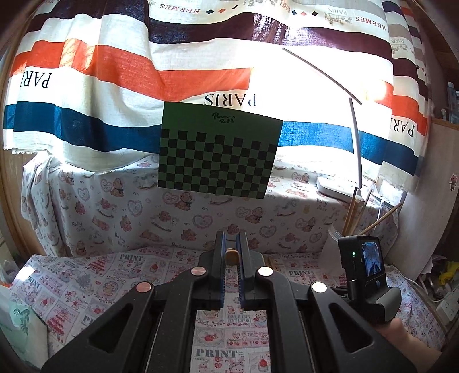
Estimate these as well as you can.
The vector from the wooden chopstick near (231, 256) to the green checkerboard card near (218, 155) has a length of 174 mm.
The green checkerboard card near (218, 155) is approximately 173 mm in width.
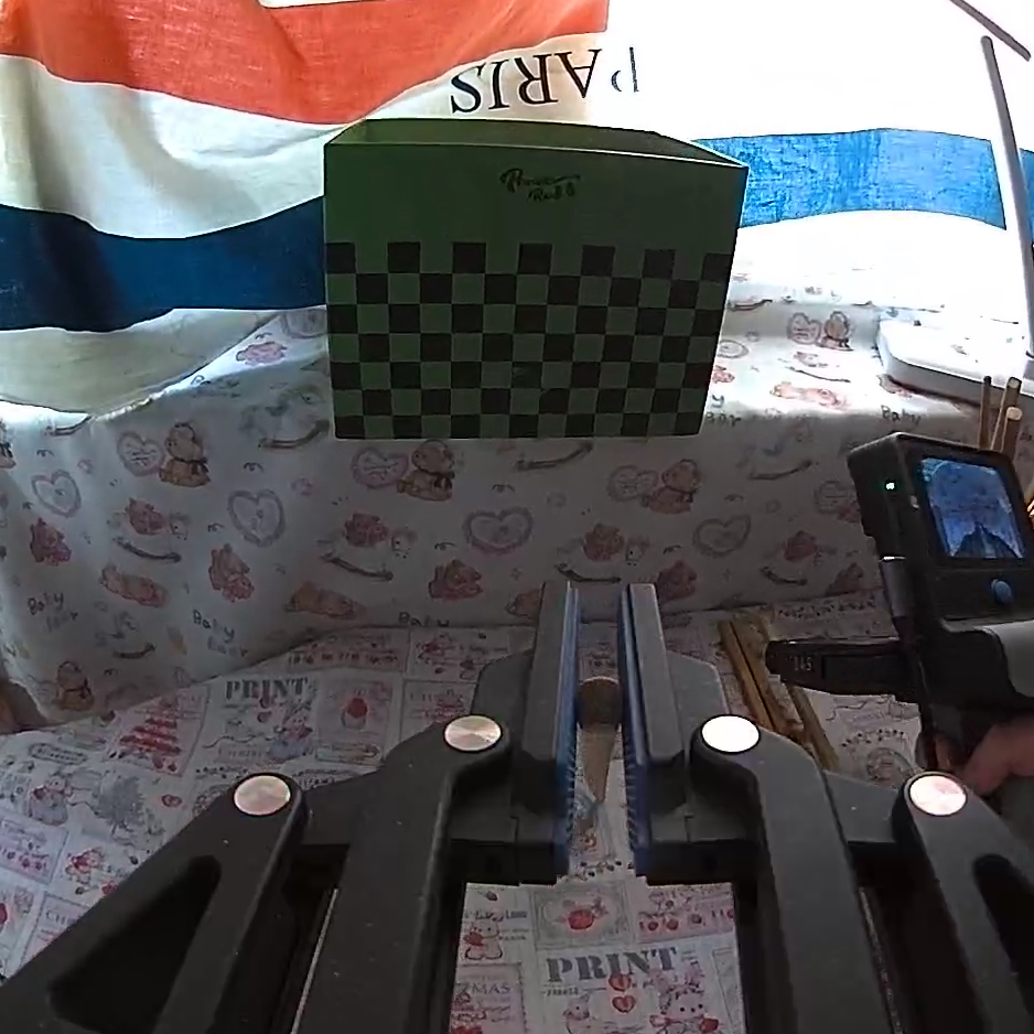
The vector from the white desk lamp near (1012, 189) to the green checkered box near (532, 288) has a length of 323 mm.
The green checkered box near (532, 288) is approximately 174 mm in width.
